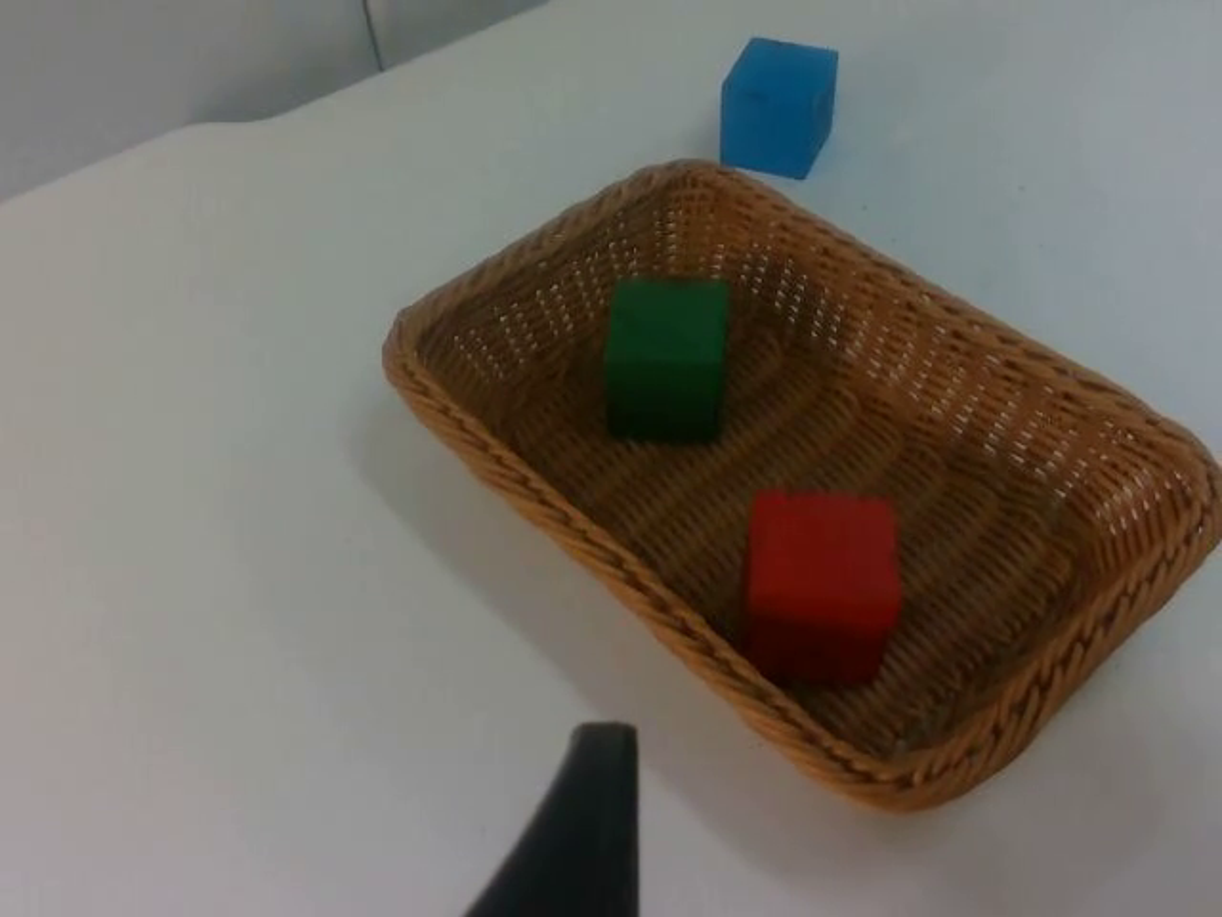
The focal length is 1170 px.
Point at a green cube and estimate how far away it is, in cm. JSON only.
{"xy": [663, 358], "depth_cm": 47.3}
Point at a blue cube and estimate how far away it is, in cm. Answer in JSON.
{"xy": [778, 90], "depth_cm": 61.1}
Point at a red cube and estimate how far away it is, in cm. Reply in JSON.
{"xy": [821, 549], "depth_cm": 40.7}
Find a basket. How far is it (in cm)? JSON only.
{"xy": [1058, 507], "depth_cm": 46.5}
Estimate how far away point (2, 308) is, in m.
0.61
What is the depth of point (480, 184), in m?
0.66
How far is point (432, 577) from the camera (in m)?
0.48
